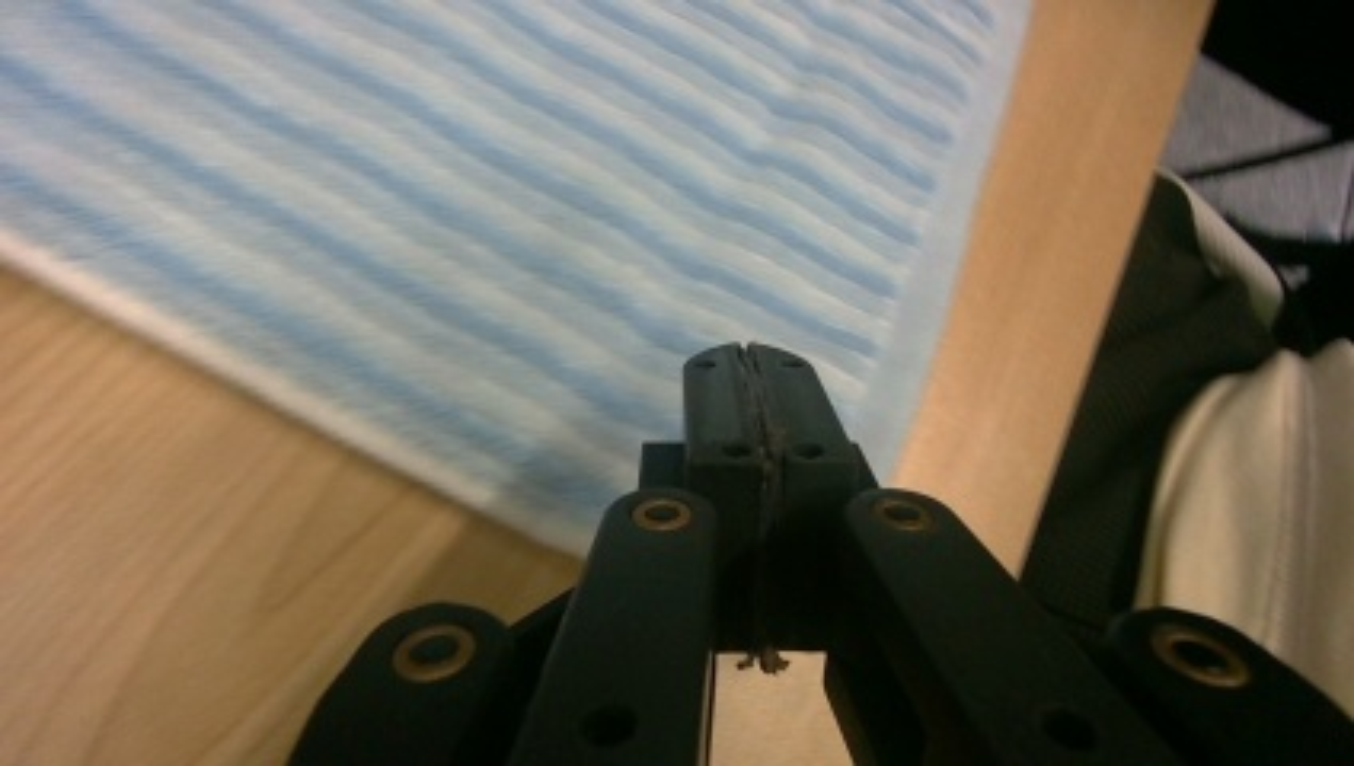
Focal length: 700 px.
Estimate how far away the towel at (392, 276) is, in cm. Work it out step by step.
Real size ≈ 20.3 cm
Opposite edges: (39, 276), (953, 276)
Size in the image = 953 - 39 = 914 px
Distance = focal length × real size / size in the image = 700 × 20.3 / 914 = 15.5 cm
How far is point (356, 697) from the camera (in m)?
0.052
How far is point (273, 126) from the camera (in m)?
0.154
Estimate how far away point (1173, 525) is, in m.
0.191
